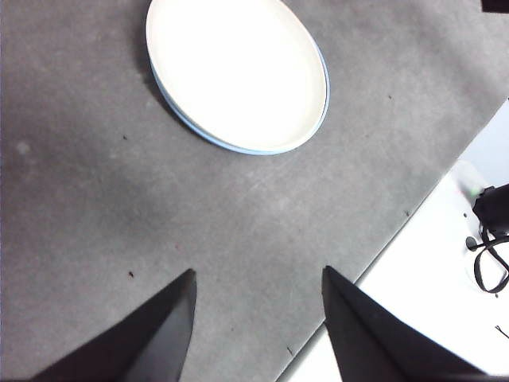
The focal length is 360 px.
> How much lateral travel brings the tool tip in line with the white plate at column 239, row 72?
It's 24 mm left.
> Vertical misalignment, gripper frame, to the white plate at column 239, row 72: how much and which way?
That's 55 mm up, gripper frame.
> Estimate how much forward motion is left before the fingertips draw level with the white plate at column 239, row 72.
It's 317 mm.
